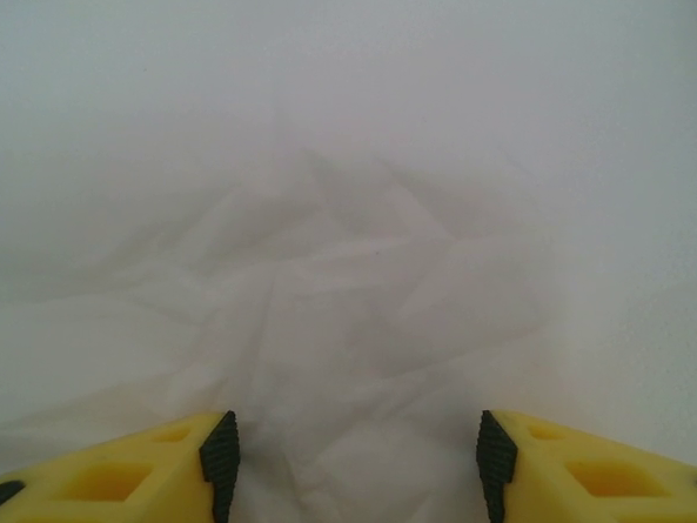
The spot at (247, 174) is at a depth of 9.9 centimeters.
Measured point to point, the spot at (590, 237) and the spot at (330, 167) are 5.7 centimeters apart.
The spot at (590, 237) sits 9.6 centimeters from the camera.
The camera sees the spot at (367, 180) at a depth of 9.8 centimeters.
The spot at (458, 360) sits 9.5 centimeters from the camera.
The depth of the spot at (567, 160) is 9.8 centimeters.
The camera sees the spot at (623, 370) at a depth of 9.2 centimeters.
